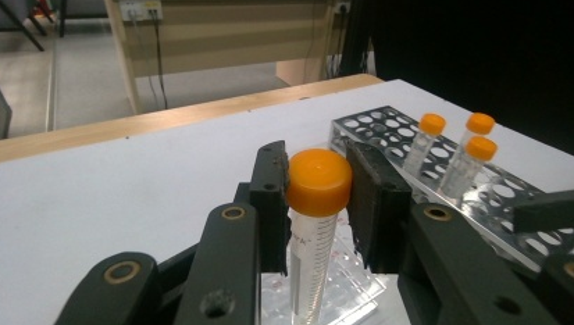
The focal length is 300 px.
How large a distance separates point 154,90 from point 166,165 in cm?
163.6

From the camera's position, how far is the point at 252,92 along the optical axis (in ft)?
7.035

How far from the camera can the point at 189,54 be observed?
5.010 ft

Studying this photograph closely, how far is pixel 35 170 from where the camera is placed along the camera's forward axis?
0.365 metres

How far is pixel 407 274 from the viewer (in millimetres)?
73

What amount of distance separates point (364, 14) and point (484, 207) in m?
1.474

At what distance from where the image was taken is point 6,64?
240.5 cm

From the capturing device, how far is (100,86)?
2.204 metres

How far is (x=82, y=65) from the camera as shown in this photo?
2518 millimetres

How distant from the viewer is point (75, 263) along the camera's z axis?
270 mm

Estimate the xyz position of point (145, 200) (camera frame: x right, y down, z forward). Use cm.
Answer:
(-16.1, 4.3, 34.0)

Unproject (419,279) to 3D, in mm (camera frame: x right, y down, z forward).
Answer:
(31, 27, 70)

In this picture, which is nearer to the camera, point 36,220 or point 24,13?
point 36,220

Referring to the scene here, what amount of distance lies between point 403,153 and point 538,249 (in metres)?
0.138

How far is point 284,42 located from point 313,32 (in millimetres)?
191

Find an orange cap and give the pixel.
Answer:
[320, 181]

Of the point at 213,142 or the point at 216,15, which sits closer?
the point at 213,142

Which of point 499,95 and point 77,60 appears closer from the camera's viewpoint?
point 499,95
